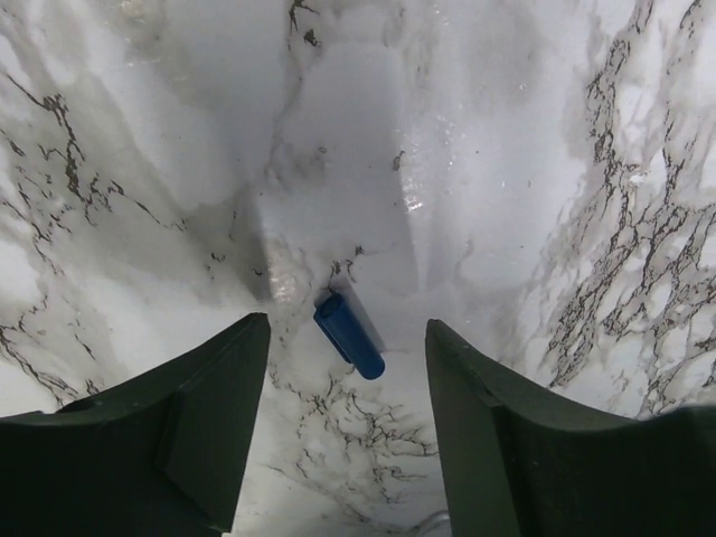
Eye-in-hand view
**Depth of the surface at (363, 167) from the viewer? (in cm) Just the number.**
13.0

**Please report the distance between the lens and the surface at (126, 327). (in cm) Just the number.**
15.6

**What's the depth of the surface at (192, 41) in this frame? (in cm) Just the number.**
10.4

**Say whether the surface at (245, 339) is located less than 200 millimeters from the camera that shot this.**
Yes

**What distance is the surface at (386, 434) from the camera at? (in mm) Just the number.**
222

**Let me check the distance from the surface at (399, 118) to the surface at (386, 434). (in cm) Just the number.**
16.0

